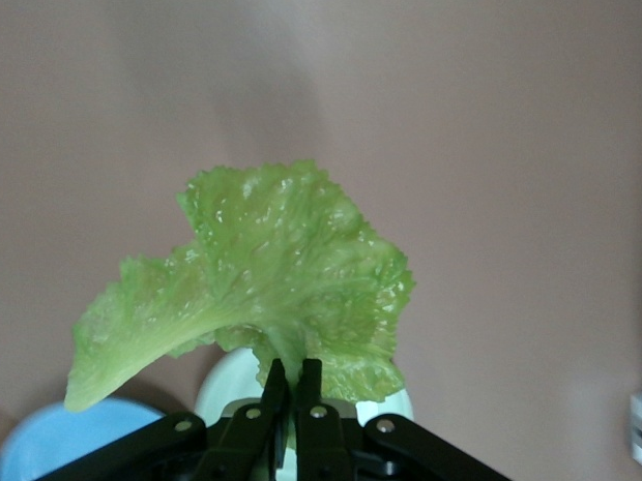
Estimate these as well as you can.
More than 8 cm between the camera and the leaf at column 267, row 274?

yes

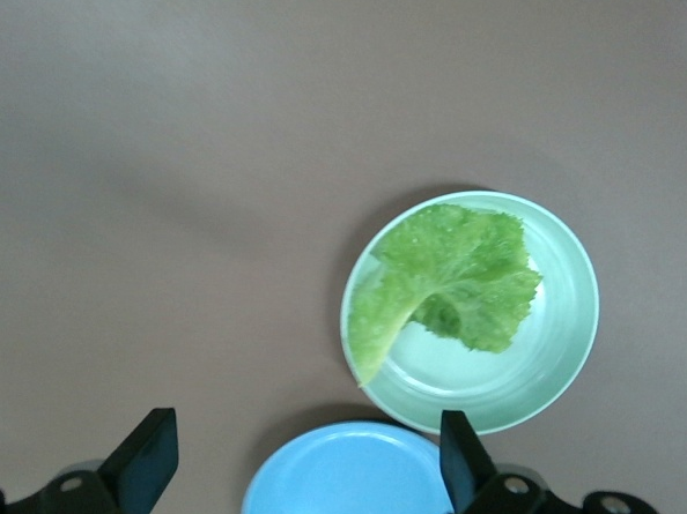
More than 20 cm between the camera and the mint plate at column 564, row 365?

yes

